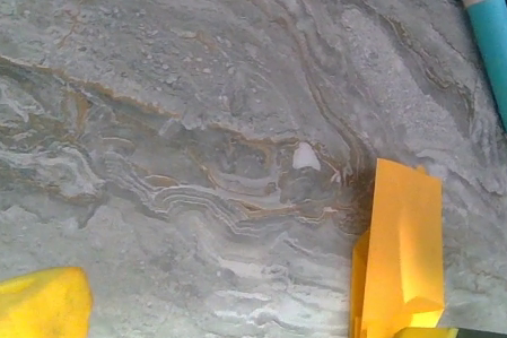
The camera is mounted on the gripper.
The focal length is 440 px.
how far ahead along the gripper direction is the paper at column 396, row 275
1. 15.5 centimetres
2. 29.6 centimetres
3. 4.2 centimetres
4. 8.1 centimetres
1. 15.5 centimetres

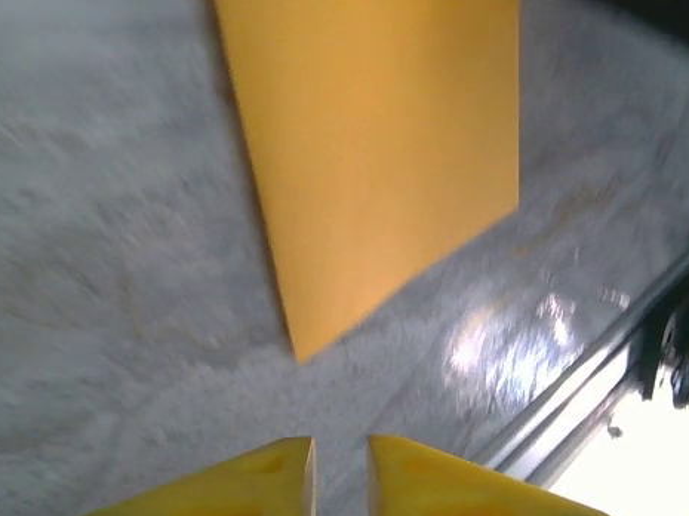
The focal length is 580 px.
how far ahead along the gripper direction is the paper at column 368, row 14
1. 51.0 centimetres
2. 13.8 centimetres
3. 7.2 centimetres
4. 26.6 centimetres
3. 7.2 centimetres

